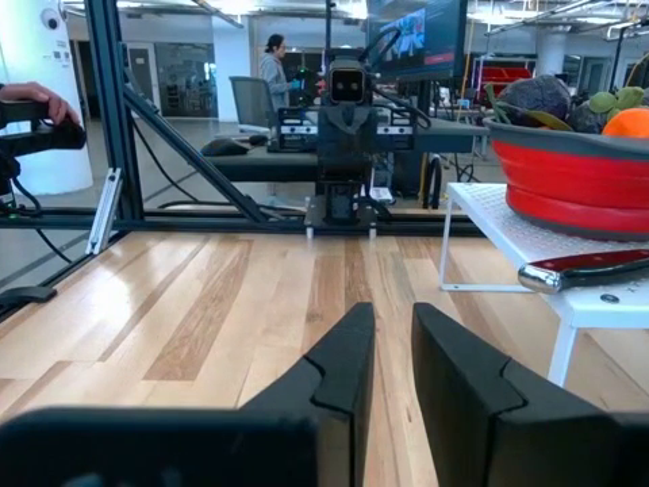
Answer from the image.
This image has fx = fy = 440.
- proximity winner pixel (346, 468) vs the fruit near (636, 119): Pixel (346, 468).
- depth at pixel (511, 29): 390 centimetres.
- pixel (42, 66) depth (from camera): 391 centimetres.
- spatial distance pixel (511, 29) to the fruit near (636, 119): 434 centimetres.
